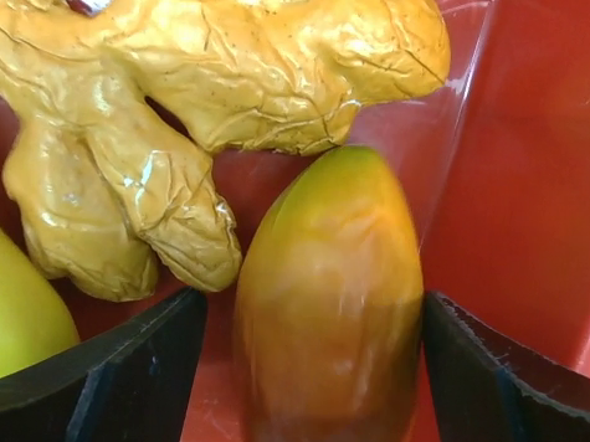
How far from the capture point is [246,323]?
120 millimetres

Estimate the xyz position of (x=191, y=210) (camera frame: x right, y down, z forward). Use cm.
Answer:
(-2.7, -0.3, 12.9)

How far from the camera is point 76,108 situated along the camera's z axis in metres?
0.121

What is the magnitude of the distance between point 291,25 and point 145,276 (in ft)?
0.258

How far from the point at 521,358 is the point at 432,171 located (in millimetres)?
88

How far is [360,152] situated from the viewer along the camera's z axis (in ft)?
0.430

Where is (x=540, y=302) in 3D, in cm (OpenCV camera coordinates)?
(6.1, 2.0, 11.6)

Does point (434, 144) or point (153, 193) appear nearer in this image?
point (153, 193)

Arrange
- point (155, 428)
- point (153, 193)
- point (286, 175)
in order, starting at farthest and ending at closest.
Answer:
1. point (286, 175)
2. point (153, 193)
3. point (155, 428)

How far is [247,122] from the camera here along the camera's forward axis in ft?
0.415

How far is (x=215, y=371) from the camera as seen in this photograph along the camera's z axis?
17.0 centimetres

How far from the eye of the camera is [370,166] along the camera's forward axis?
12.5cm

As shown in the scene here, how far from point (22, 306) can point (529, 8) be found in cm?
15.5

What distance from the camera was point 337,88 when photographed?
0.126 m

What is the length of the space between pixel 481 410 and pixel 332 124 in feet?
0.259

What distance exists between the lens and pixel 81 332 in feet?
0.523

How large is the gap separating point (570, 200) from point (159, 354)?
0.102 meters

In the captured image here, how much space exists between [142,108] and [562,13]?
0.110m

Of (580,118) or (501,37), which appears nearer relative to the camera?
(580,118)

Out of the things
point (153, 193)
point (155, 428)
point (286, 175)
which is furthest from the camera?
point (286, 175)

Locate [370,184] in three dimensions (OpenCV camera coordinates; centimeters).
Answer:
(1.9, -0.9, 12.1)

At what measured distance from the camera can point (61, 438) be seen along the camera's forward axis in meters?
0.071

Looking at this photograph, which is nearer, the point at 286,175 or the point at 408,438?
the point at 408,438
